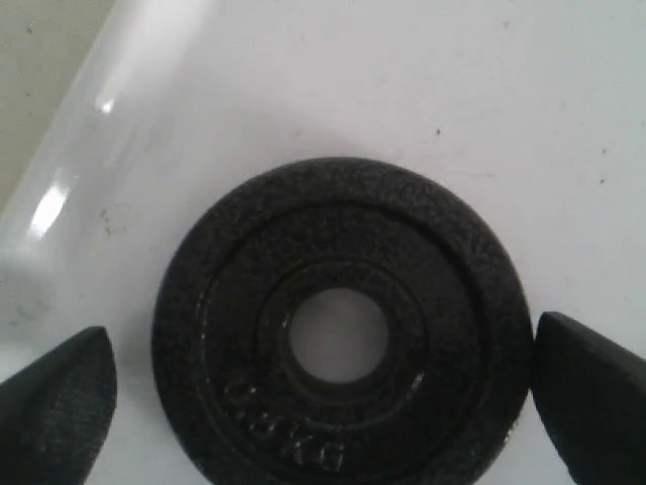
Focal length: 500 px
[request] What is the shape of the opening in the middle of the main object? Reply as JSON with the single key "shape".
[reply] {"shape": "circle"}
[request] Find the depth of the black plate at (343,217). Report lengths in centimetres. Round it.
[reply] 12 cm
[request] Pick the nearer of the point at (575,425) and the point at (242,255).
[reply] The point at (575,425)
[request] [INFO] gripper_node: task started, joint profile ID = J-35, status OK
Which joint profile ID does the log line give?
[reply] J-35
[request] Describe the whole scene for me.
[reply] A black, ring-like weight plate with raised lettering lies on a glossy white surface that has a few small dark specks. Dark gripper fingertips show at the lower left and lower right. A beige-grey area is visible past the white edge in the upper left corner.
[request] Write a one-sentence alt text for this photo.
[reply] A black weight plate with a hole in its center lies on a shiny white surface between two dark gripper fingers.
